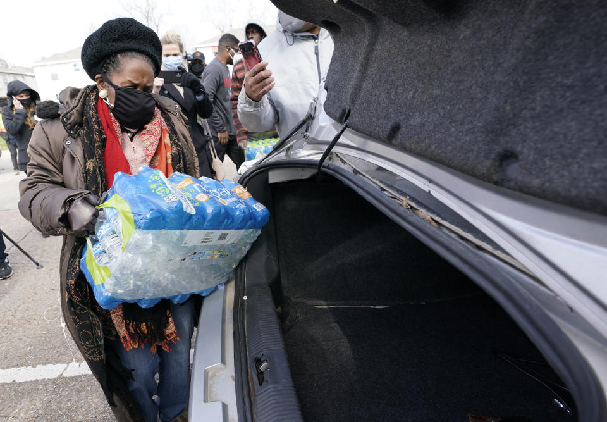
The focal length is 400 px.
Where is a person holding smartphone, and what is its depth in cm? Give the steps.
Location: (186, 96)
Edges: (165, 34), (211, 176)
Size in the image = √((211 − 165)² + (176 − 34)²) = 149 px
True size ≈ 88.1 cm
Depth = focal length × true size ÷ size in the image = 400 × 88.1 ÷ 149 = 236.5 cm
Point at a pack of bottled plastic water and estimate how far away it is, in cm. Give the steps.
Location: (169, 237)
Edges: (80, 267), (261, 204)
Size in the image = √((261 − 80)² + (267 − 204)²) = 192 px
True size ≈ 52.4 cm
Depth = focal length × true size ÷ size in the image = 400 × 52.4 ÷ 192 = 109.2 cm
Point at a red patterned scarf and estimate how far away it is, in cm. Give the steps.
Location: (148, 139)
Edges: (105, 137), (171, 152)
Size in the image = √((171 − 105)² + (152 − 137)²) = 68 px
True size ≈ 22.6 cm
Depth = focal length × true size ÷ size in the image = 400 × 22.6 ÷ 68 = 132.9 cm
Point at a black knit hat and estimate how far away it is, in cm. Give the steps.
Location: (119, 43)
Edges: (82, 50), (157, 38)
Size in the image = √((157 − 82)² + (50 − 38)²) = 76 px
True size ≈ 23.9 cm
Depth = focal length × true size ÷ size in the image = 400 × 23.9 ÷ 76 = 125.8 cm
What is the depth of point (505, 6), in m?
0.64
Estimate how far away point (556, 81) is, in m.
0.57
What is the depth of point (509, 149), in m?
0.61
